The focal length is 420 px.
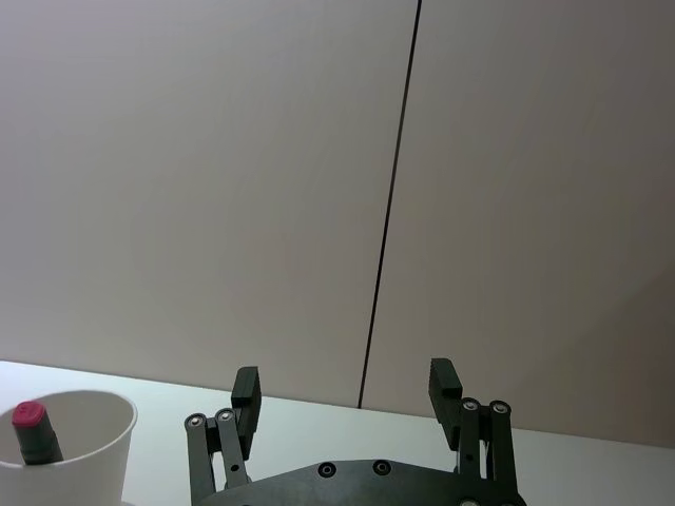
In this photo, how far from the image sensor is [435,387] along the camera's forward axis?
154mm

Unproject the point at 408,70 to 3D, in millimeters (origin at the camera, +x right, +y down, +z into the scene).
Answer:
(83, -205, 462)

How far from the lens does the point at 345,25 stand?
0.452m

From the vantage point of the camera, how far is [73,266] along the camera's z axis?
0.526 metres

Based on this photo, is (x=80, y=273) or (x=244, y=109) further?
(x=80, y=273)

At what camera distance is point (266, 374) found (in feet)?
1.788

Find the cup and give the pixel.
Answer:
(79,449)

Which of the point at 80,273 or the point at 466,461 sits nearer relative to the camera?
the point at 466,461

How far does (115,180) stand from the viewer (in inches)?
19.69

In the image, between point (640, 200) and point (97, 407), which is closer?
point (97, 407)

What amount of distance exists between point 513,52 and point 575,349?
361 mm

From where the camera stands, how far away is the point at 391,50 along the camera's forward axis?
0.455 m

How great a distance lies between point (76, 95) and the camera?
47.9 cm

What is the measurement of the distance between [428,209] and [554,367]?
0.259 metres

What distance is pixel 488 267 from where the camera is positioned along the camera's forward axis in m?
0.498

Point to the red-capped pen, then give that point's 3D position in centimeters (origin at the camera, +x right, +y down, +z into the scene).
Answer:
(31, 432), at (-16.4, 9.7, 22.3)

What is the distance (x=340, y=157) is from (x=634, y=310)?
15.75 inches

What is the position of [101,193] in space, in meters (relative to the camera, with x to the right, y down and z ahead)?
(-0.284, -0.073, 0.504)

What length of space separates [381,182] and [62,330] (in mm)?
457
